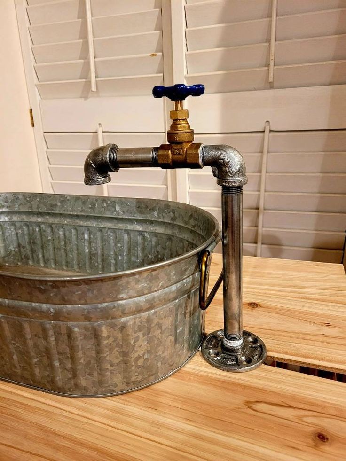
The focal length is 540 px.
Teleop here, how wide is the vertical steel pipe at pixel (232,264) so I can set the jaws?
2 cm

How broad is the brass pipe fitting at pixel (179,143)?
5 cm

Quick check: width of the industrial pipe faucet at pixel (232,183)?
18 cm

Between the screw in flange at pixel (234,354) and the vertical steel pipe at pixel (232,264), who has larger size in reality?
the vertical steel pipe

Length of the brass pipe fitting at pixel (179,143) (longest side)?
8 cm

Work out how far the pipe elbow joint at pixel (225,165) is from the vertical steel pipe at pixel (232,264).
12 cm

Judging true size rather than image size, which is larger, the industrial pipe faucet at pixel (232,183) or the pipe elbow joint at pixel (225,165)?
the industrial pipe faucet

